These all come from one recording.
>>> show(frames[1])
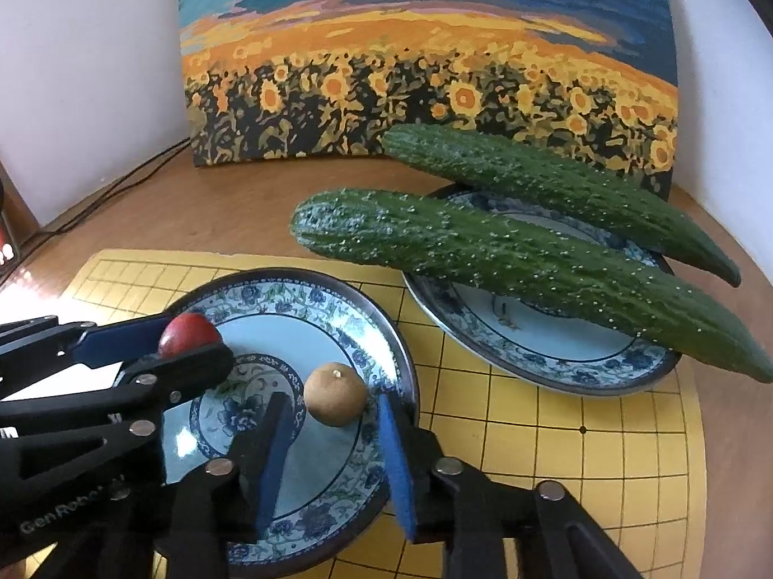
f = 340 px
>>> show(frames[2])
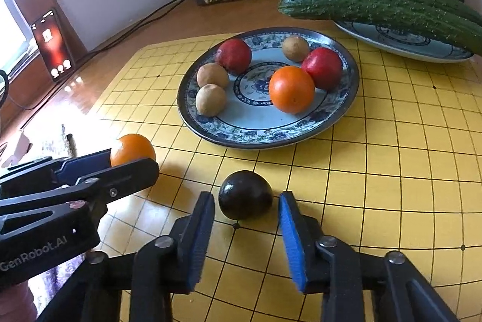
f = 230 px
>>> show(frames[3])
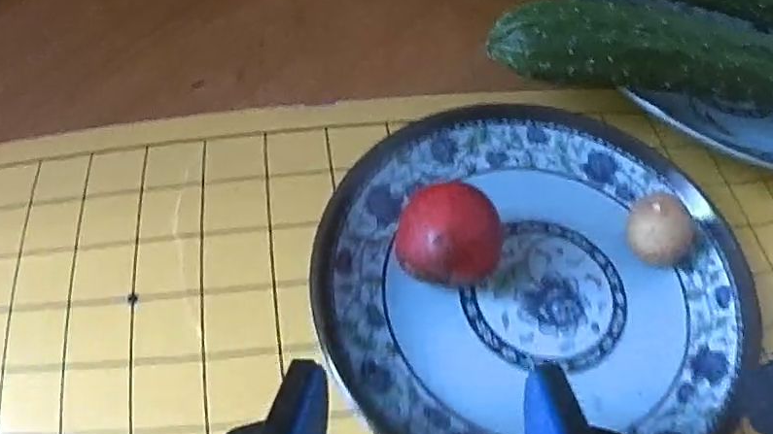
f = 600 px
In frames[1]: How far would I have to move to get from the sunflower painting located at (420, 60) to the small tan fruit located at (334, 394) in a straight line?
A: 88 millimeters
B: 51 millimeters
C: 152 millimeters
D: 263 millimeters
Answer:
D: 263 millimeters
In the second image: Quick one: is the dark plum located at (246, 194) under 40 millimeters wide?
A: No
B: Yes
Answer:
B: Yes
